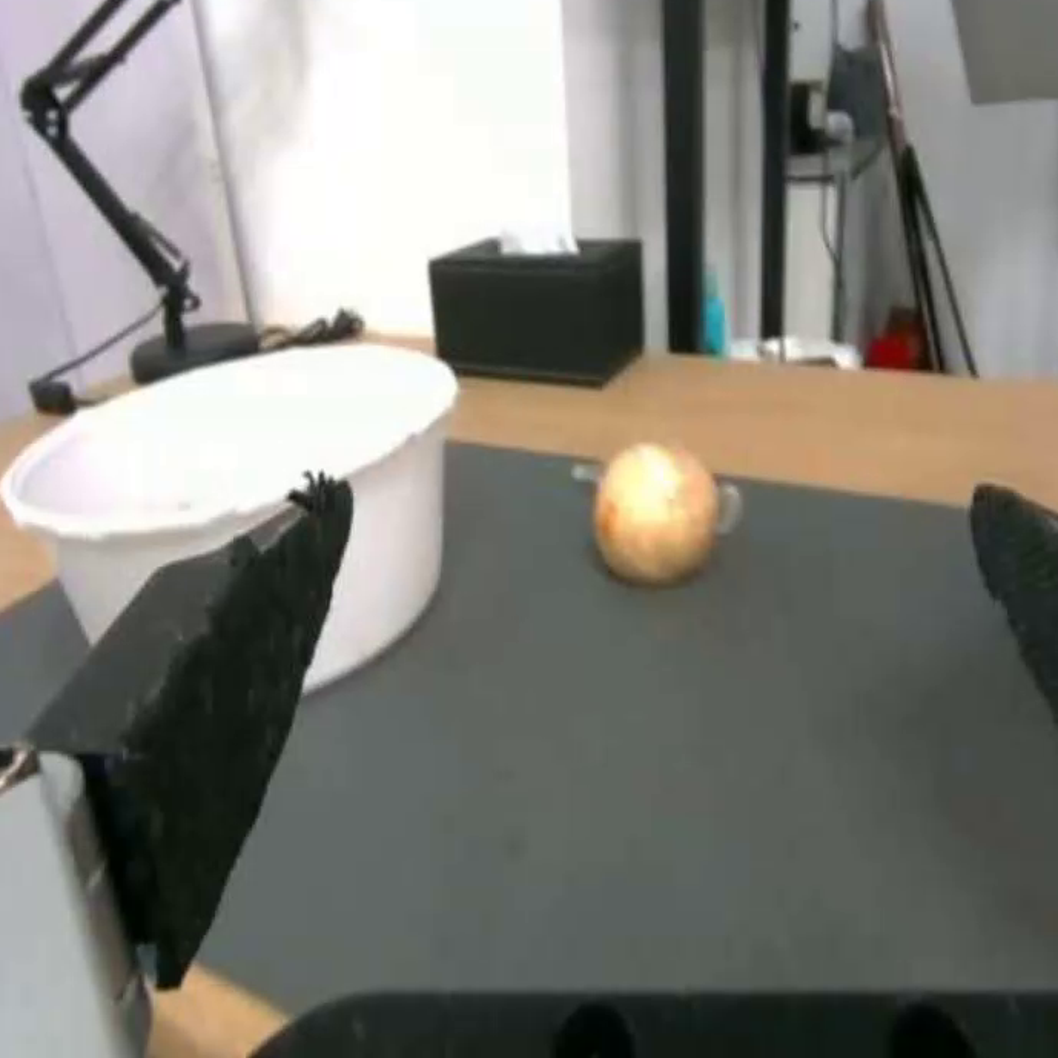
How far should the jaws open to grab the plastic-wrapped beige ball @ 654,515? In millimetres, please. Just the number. 77
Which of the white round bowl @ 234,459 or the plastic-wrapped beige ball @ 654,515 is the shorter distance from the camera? plastic-wrapped beige ball
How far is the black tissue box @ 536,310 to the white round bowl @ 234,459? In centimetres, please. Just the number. 33.2
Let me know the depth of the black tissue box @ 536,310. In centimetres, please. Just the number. 75.1
